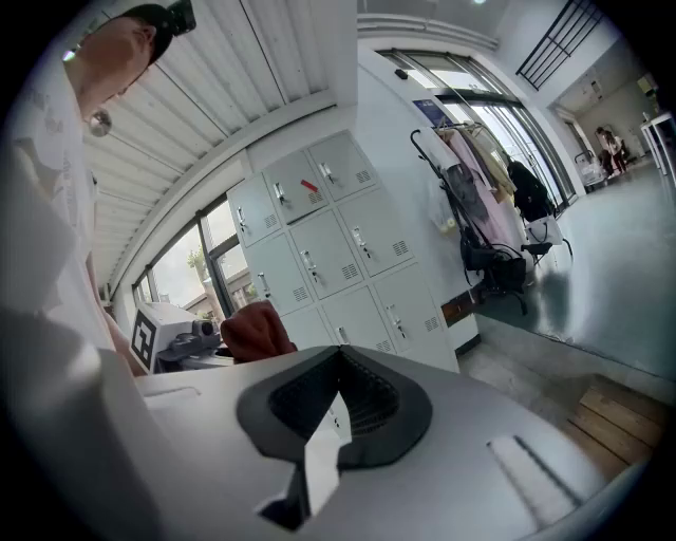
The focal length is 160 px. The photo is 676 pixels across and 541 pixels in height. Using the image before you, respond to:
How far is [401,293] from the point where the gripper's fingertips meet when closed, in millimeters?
755

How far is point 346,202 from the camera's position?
81.7cm

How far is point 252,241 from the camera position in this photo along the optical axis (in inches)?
33.64

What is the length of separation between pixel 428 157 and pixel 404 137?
1.728 ft

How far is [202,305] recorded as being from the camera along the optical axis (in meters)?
1.65

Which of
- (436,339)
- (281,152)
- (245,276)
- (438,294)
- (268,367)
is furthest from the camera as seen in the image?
(245,276)

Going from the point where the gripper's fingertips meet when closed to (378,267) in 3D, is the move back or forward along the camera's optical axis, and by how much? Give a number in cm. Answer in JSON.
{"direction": "forward", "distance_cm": 69.0}

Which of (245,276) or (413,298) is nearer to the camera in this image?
(413,298)

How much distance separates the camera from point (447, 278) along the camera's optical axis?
118.4cm

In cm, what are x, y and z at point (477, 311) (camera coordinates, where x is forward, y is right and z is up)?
(106.2, 115.6, -35.6)

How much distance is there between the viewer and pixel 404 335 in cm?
77.6

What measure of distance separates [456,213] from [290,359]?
126.0cm

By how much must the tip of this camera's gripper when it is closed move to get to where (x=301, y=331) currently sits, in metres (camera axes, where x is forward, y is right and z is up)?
(0.716, -0.199, -0.288)

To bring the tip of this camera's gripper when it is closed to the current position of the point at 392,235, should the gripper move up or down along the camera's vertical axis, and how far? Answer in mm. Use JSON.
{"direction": "up", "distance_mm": 227}

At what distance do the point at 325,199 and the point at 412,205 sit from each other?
806 millimetres

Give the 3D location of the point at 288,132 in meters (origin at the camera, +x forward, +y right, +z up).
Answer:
(1.366, -0.543, 1.463)

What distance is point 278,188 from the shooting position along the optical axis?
2.750ft

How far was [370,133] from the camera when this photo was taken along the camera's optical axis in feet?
4.18

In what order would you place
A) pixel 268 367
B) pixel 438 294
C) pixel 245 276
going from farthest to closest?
pixel 245 276
pixel 438 294
pixel 268 367

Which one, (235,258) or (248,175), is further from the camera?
(235,258)

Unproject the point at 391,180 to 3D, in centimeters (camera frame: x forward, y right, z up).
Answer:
(124.1, 44.8, 76.5)

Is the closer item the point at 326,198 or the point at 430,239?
the point at 326,198

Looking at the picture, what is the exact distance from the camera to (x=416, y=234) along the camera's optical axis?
3.978ft

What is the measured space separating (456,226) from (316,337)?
118.8 centimetres

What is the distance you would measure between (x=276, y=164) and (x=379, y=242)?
790mm

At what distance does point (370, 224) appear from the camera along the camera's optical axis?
0.80 m

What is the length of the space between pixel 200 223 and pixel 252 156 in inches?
42.76
